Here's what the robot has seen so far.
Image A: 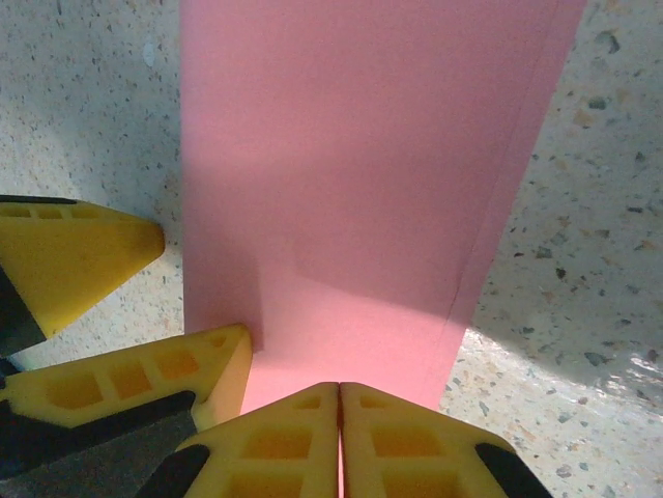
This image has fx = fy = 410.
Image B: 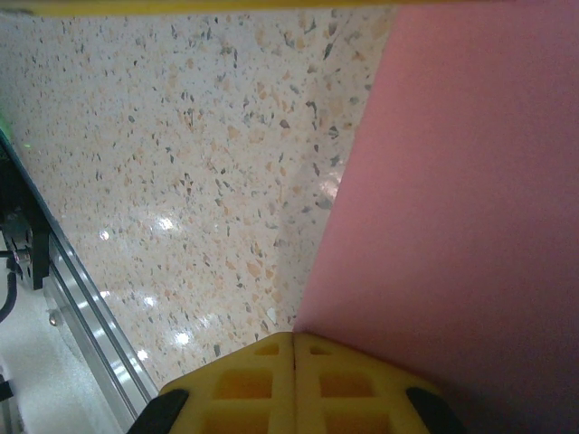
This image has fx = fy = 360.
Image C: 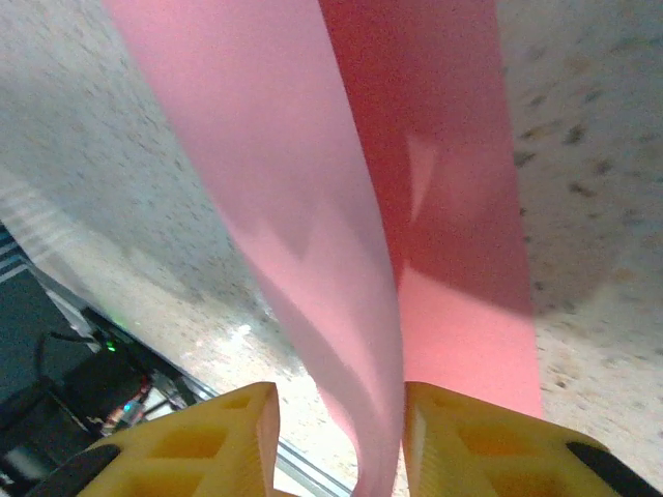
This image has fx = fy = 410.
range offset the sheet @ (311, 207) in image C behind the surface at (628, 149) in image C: 2 inches
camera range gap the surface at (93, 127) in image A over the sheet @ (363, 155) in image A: 3 inches
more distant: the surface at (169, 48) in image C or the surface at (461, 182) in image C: The surface at (169, 48) in image C
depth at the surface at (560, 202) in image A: 3 inches
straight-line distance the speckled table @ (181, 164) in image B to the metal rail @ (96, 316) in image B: 6 inches
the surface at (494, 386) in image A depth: 4 inches
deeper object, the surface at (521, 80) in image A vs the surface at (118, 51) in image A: The surface at (118, 51) in image A
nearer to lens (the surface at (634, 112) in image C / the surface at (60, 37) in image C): The surface at (634, 112) in image C
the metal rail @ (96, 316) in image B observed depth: 8 inches
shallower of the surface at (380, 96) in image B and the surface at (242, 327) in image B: The surface at (380, 96) in image B
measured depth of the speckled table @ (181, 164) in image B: 5 inches
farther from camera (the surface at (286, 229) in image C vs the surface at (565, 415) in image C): The surface at (286, 229) in image C
